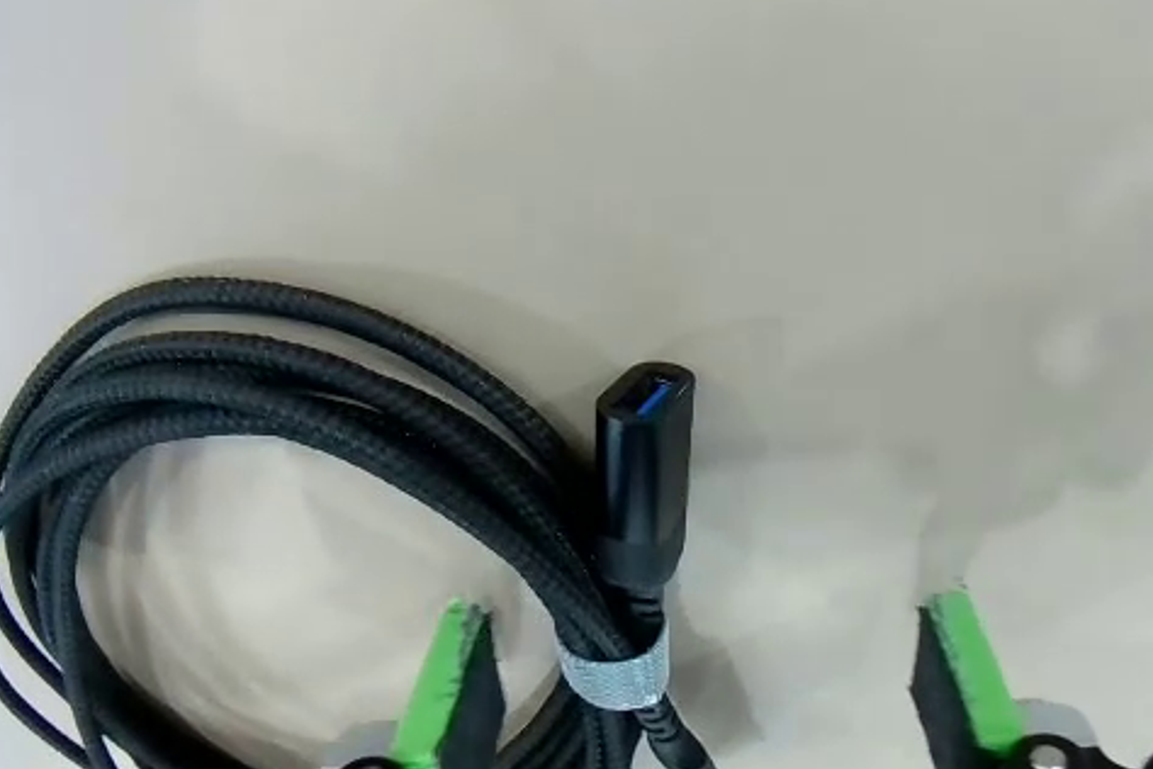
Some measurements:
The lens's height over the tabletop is 112 millimeters.
